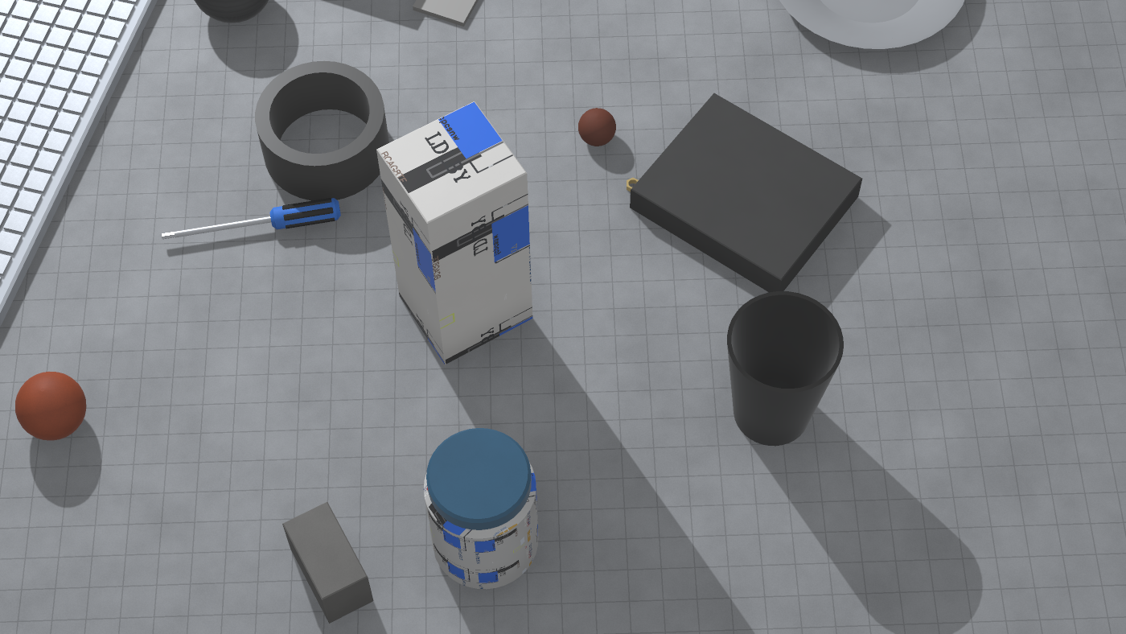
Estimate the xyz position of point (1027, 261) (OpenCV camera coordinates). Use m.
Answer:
(0.349, -0.042, 1.436)

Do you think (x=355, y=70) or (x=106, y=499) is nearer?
(x=106, y=499)

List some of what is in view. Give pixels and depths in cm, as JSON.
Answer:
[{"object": "cup", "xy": [781, 358], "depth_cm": 136.0}]

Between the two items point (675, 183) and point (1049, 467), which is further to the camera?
point (675, 183)

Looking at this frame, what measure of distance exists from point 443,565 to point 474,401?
0.14 metres

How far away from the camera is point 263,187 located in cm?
147.3

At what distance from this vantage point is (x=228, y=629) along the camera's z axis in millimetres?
1293

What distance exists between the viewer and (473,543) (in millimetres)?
1233

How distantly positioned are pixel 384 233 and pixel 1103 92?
0.58m

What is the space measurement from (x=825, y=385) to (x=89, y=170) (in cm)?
60.0

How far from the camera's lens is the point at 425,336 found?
1.41 m

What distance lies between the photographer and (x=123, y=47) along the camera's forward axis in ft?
5.00

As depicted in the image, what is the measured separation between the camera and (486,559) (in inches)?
49.46

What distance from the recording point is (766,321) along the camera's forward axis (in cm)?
132.4

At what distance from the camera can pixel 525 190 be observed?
1.26 meters

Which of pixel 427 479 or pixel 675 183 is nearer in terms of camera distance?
pixel 427 479

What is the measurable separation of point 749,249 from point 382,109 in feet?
0.98

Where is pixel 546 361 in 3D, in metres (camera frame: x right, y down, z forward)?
(-0.012, 0.033, 1.395)
